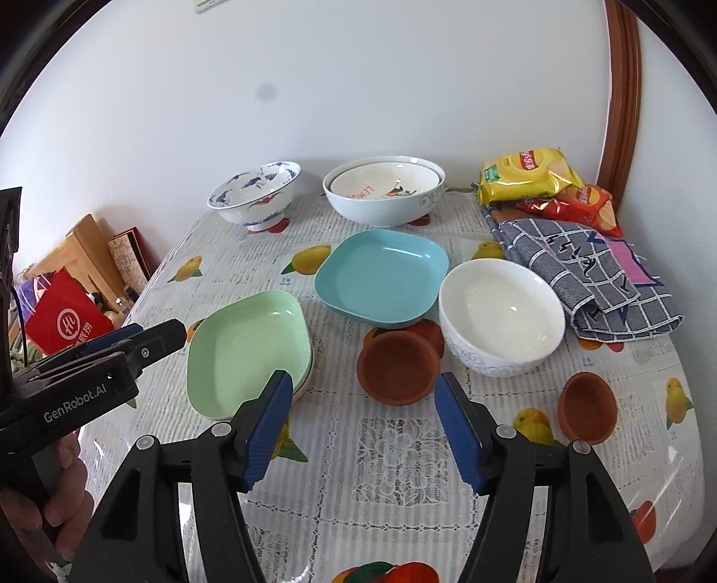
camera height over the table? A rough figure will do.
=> It's 240 millimeters up.
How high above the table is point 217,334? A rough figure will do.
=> Its height is 16 millimeters.
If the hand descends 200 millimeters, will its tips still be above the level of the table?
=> No.
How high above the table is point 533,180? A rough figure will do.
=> Its height is 79 millimeters.
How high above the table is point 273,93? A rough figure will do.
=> Its height is 229 millimeters.
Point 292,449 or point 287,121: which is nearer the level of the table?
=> Point 292,449 is lower.
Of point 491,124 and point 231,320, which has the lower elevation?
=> Point 231,320 is lower.
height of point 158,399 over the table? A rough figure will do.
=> Its height is 0 millimeters.
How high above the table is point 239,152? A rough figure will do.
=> It's 120 millimeters up.
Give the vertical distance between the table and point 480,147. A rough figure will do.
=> Its height is 83 millimeters.
